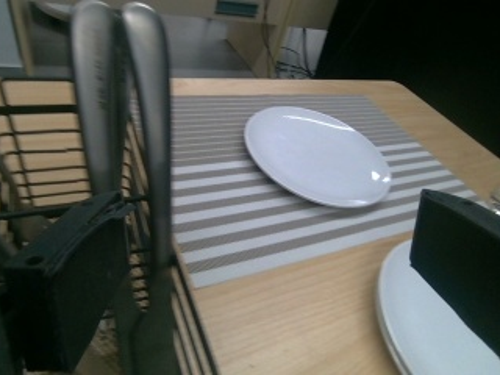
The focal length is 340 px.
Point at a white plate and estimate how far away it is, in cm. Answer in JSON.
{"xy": [311, 152], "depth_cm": 46.7}
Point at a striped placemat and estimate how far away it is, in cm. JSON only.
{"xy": [250, 230], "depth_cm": 34.7}
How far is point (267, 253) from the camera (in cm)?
33.0
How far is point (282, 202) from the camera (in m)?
0.387
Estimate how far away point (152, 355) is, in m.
0.157
